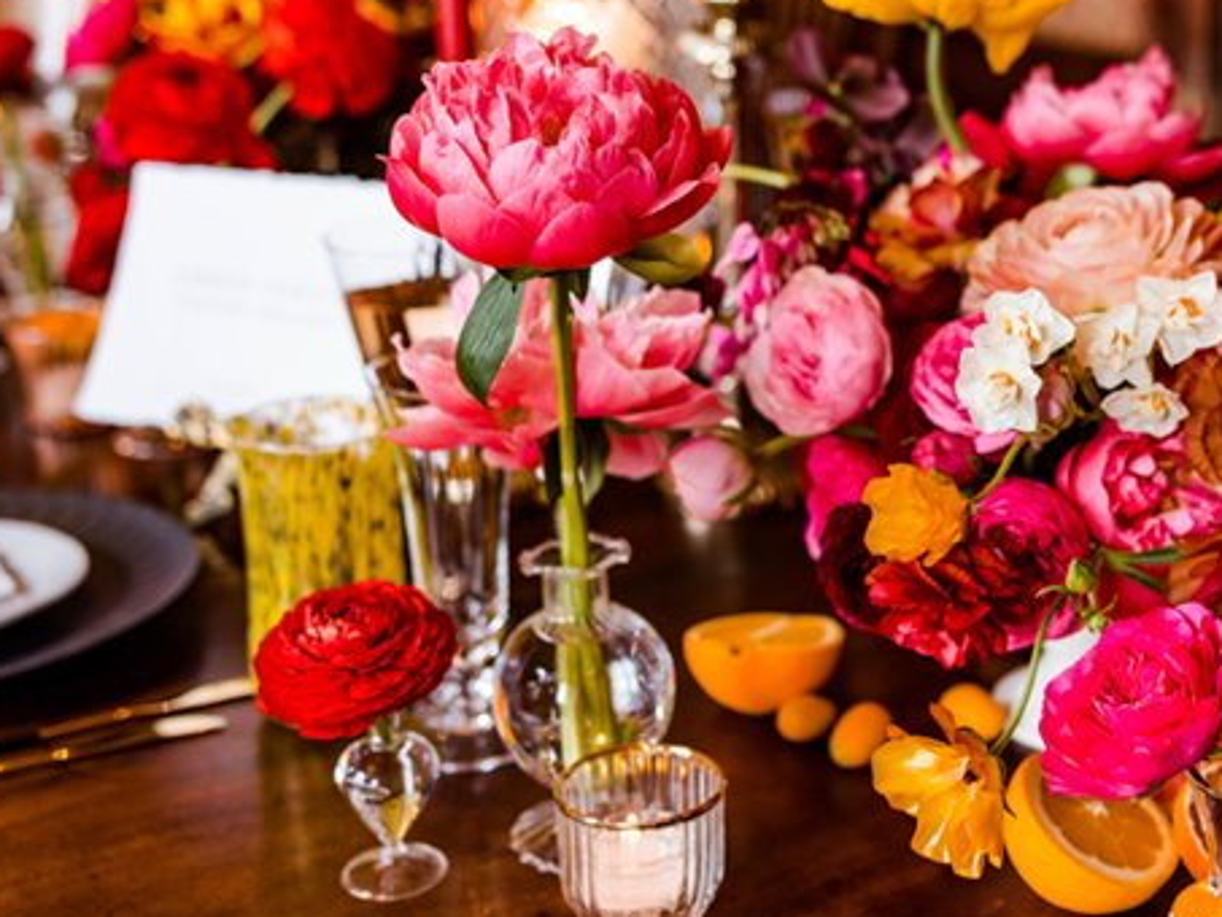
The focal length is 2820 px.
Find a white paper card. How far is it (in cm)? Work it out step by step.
Location: (230, 295)
Opposite edges: (76, 408), (379, 182)
Span in the image = sqrt((379 - 76)^2 + (408 - 182)^2) = 378 px
Actual span: about 16.7 cm
Depth = focal length * actual span / span in the image = 2820 * 16.7 / 378 = 124.6 cm
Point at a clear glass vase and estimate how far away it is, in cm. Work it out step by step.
Location: (575, 681)
Opposite edges: (540, 869), (605, 538)
Span in the image = sqrt((605 - 540)^2 + (869 - 538)^2) = 337 px
Actual span: about 11.8 cm
Depth = focal length * actual span / span in the image = 2820 * 11.8 / 337 = 98.7 cm
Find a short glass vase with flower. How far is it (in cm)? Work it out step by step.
Location: (365, 710)
Opposite edges: (338, 586), (403, 896)
Span in the image = sqrt((403 - 338)^2 + (896 - 586)^2) = 317 px
Actual span: about 10.5 cm
Depth = focal length * actual span / span in the image = 2820 * 10.5 / 317 = 93.4 cm
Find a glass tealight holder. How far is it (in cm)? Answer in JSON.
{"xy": [640, 840], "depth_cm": 92.0}
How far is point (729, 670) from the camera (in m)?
1.074
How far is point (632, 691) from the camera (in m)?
0.985
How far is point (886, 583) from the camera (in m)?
0.906
